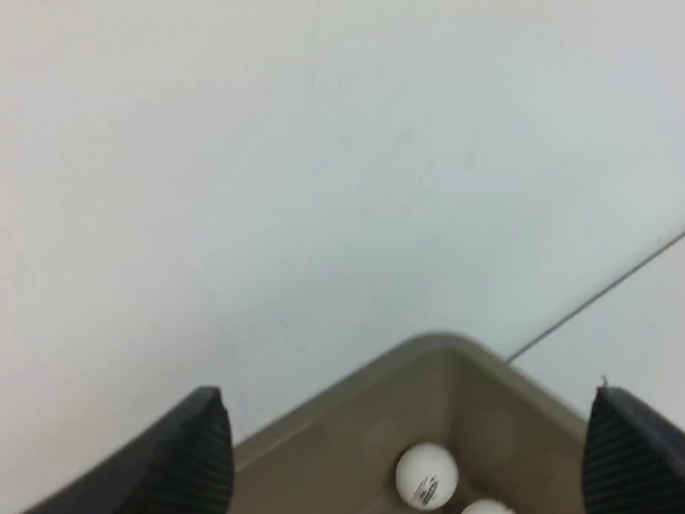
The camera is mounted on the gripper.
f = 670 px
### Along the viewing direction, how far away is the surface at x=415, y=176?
36.9 centimeters.

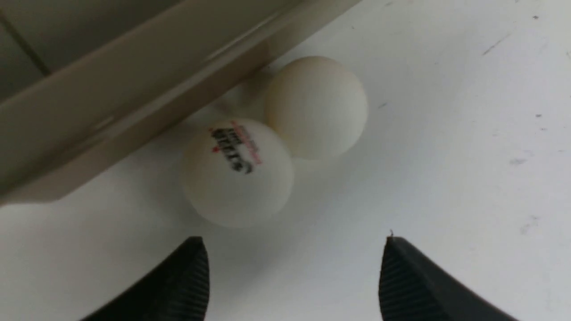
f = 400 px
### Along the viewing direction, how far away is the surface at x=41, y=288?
14.7 centimeters.

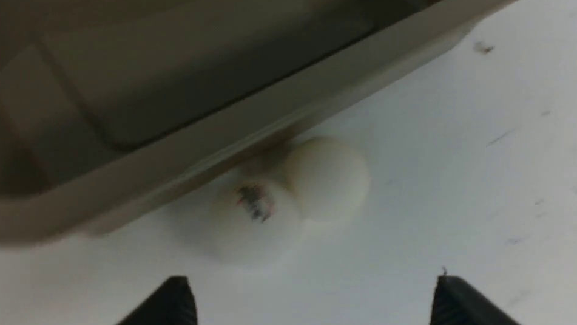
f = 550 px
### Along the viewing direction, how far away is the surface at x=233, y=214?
21.9 centimeters.

